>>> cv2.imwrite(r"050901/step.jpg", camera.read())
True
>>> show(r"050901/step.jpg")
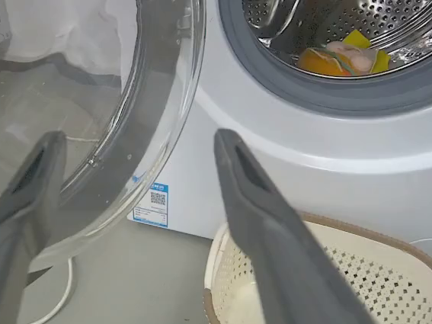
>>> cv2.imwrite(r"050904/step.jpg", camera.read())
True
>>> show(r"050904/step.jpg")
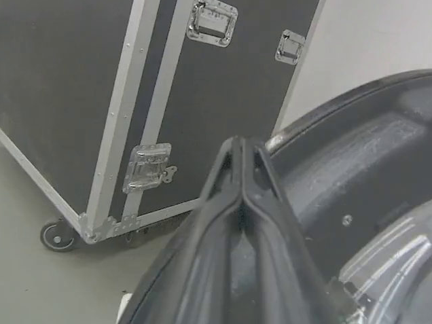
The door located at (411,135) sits 178 millimeters from the camera.
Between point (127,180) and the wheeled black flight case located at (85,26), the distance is 383 millimeters.
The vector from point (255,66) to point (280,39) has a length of 133 millimeters.
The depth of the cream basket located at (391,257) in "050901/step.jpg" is 597 millimeters.
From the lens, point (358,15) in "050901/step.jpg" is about 791 millimeters away.
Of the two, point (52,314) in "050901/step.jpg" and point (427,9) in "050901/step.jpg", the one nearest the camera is point (52,314) in "050901/step.jpg".
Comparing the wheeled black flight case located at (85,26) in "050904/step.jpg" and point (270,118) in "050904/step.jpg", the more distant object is point (270,118) in "050904/step.jpg".
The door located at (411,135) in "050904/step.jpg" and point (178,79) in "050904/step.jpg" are 684 millimeters apart.
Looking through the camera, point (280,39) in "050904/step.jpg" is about 1010 millimeters away.
